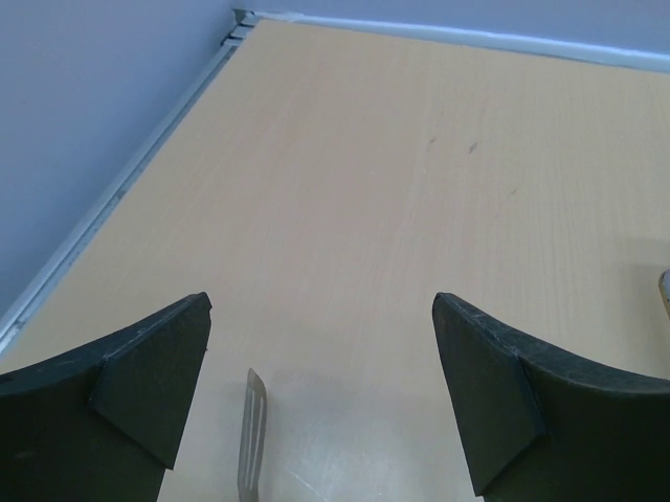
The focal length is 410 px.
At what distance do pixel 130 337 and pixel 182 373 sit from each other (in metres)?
0.028

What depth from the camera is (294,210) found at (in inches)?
11.93

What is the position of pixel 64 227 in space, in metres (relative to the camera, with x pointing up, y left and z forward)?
(0.024, 0.222, 0.329)

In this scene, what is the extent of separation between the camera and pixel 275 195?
0.312m

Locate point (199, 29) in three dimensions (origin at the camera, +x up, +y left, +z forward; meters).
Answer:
(0.253, 0.154, 0.452)

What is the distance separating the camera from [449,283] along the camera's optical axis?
0.265m

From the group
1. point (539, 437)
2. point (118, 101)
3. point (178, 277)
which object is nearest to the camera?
point (539, 437)

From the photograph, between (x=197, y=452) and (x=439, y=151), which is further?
(x=439, y=151)

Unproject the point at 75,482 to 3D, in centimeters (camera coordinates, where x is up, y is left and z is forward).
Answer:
(-4.2, 4.9, 7.5)

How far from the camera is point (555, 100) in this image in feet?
1.215

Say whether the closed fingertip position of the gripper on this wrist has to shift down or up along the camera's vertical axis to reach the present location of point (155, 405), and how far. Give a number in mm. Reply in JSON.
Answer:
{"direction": "down", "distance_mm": 23}

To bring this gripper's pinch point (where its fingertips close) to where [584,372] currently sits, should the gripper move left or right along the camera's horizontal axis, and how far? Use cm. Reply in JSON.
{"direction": "right", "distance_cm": 5.2}

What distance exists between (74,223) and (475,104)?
0.363 meters

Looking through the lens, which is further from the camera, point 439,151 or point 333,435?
point 439,151

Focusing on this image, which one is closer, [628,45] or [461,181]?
[461,181]

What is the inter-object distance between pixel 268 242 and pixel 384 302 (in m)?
0.092

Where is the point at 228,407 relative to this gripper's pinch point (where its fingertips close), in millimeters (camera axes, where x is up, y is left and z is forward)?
(-66, 54, 75)

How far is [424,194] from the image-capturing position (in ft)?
1.015

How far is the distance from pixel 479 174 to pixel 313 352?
0.192 metres

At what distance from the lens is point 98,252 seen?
0.939 feet

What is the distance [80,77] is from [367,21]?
30.6 centimetres

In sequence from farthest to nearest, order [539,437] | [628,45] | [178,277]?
[628,45]
[178,277]
[539,437]

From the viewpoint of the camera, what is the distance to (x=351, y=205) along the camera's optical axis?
305 millimetres

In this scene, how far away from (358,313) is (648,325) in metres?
0.175

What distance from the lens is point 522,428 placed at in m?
0.082

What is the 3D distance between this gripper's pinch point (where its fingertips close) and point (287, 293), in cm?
11.8

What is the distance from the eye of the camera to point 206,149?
344 mm
